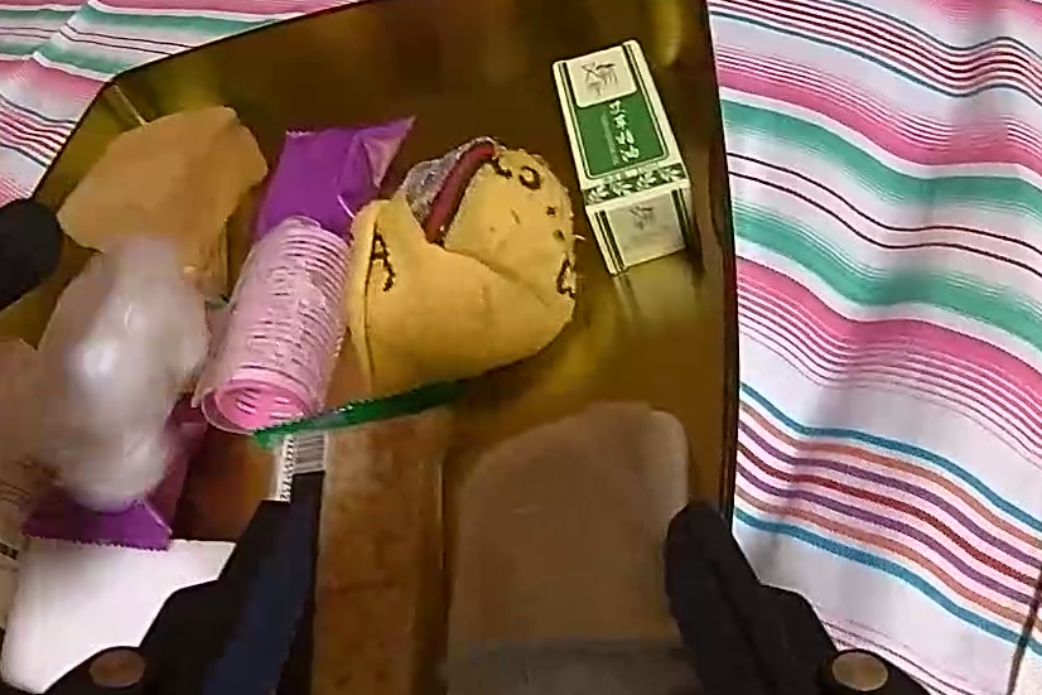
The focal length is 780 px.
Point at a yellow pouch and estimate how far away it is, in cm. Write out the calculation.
Location: (476, 302)
Edges: (347, 309), (573, 229)
Size in the image = √((573 − 347)² + (309 − 229)²) = 240 px
Actual size ≈ 6.9 cm
Depth = focal length × actual size ÷ size in the image = 780 × 6.9 ÷ 240 = 22.4 cm
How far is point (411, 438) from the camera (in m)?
0.20
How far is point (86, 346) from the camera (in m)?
0.18
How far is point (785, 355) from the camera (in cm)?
21.6
